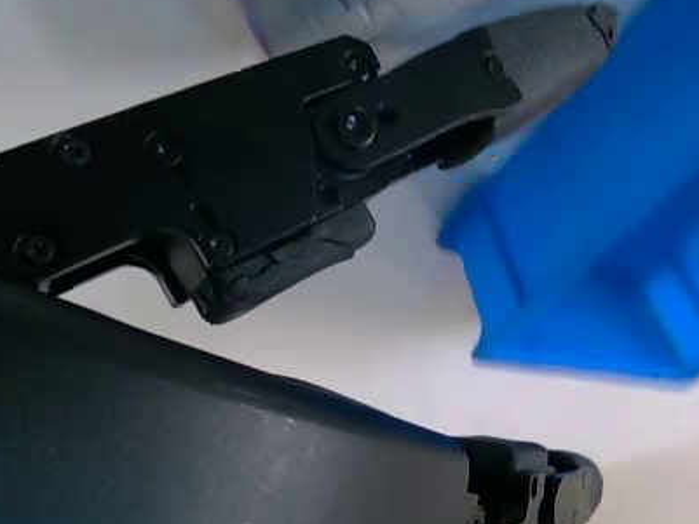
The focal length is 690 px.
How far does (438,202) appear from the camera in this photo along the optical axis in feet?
1.01

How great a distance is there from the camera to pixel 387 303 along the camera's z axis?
35.4 centimetres

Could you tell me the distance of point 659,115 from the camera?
237 millimetres

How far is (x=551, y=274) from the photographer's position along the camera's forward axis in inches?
10.19

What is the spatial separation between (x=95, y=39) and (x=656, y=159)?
0.19 m

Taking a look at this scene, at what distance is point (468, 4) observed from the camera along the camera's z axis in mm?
194

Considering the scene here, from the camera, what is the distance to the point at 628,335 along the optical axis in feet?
1.14

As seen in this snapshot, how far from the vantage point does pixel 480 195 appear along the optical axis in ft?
1.00

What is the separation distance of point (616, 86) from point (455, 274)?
0.13 m

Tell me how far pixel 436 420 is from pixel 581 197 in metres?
0.23

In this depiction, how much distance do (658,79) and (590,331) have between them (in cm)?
13.9

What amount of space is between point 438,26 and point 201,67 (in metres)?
0.09

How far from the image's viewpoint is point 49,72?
235 millimetres

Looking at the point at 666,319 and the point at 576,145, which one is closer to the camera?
the point at 576,145

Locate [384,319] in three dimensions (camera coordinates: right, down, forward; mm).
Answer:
(19, 30, 362)

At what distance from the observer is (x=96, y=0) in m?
0.22

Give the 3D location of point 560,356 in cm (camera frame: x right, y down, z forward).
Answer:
(9.9, 4.4, 31.3)

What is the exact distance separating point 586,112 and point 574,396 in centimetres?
25.2

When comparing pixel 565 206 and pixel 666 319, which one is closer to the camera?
pixel 565 206

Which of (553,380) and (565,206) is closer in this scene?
(565,206)

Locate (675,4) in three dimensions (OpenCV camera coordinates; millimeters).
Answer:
(121, -96, 243)
